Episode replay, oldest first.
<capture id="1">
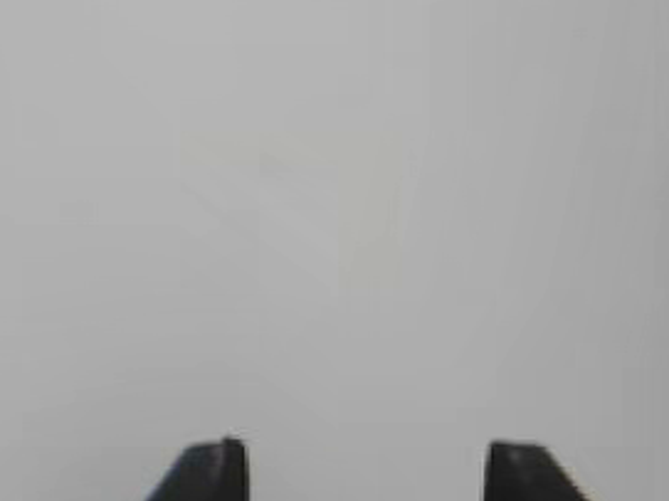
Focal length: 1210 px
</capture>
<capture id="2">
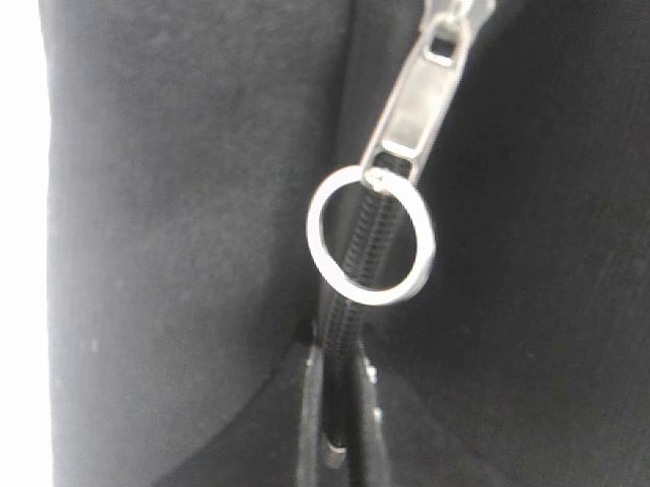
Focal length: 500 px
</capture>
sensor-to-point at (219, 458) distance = 67 mm
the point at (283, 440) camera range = 71 mm
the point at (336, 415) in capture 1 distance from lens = 392 mm
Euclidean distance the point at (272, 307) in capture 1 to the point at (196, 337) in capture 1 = 29 mm
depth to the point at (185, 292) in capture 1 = 422 mm
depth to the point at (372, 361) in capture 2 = 95 mm
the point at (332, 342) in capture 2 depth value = 104 mm
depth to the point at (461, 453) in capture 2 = 69 mm
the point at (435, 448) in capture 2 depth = 70 mm
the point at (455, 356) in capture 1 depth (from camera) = 409 mm
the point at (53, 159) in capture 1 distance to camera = 462 mm
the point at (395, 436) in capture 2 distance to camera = 73 mm
